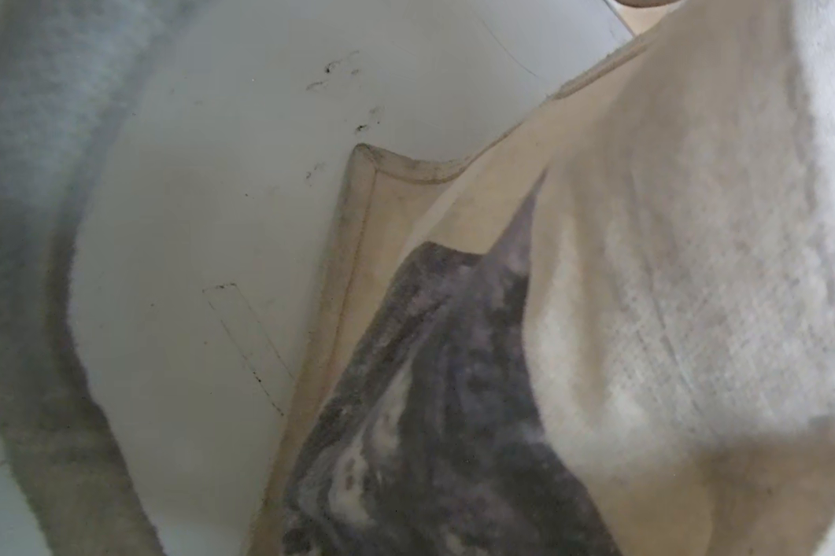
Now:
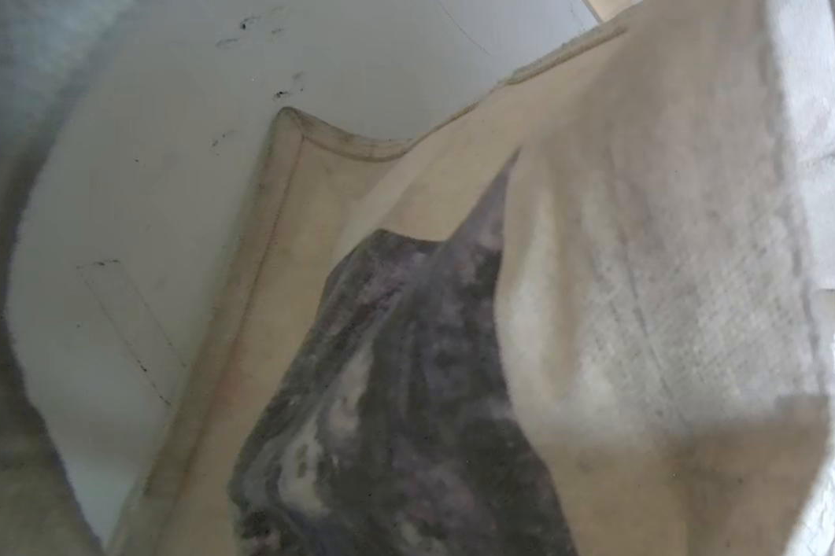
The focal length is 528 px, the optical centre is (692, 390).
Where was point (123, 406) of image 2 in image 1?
[244, 413]
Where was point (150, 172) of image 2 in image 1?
[257, 205]
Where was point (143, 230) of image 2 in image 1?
[253, 256]
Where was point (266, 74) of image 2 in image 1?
[347, 111]
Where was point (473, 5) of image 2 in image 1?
[521, 34]
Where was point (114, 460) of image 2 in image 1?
[238, 462]
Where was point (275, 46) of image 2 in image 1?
[354, 85]
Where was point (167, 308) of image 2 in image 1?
[275, 325]
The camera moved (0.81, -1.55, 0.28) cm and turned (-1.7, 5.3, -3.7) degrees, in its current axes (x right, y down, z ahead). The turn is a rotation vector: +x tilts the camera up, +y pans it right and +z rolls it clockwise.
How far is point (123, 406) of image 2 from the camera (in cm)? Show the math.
Same point in image 1: (244, 413)
Lens distortion: small
Without the rotation = (244, 413) rotated by (1.7, -5.3, 3.7) degrees = (153, 365)
Shift in y = 365 - 406 = -41 px
Pixels from centre = 365 - 390 = -25 px
Depth = (focal length * move down - pixels from centre * move ahead) / shift = (528 * (-1.55) - (-25) * 0.28) / (-41) = (-818.4 - (-7)) / (-41) = -811.4 / (-41) = 19.8 cm
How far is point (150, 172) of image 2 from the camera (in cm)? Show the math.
Same point in image 1: (257, 205)
Lens distortion: small, but non-square pixels can throw off triangulation
Depth by eye ≈ 21.5 cm
